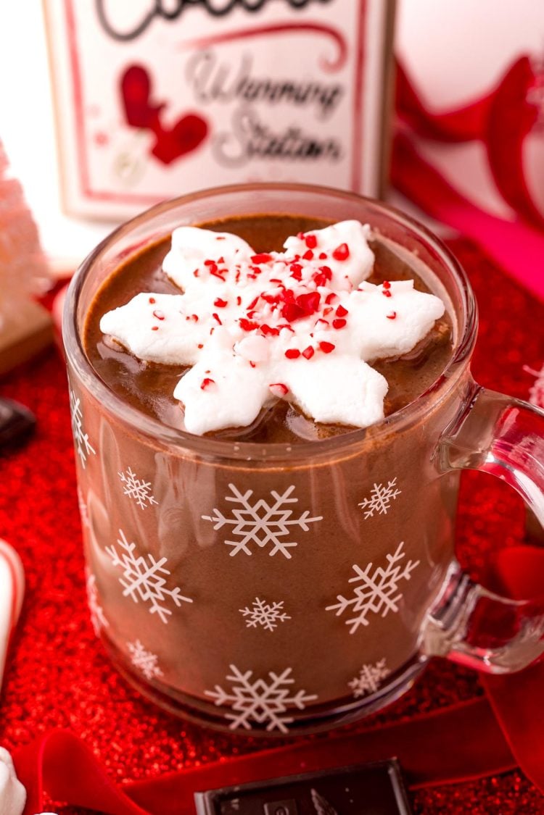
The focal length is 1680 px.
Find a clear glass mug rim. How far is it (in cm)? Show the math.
Position in the image: (254, 447)
Endpoints: (69, 352), (476, 326)
Size in the image = √((476 - 69)² + (352 - 326)²) = 408 px
Physical size ≈ 8.6 cm
Depth = focal length × physical size / size in the image = 1680 × 8.6 / 408 = 35.4 cm
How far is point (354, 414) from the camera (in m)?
0.350
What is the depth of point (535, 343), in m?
0.501
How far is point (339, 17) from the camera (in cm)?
50.8
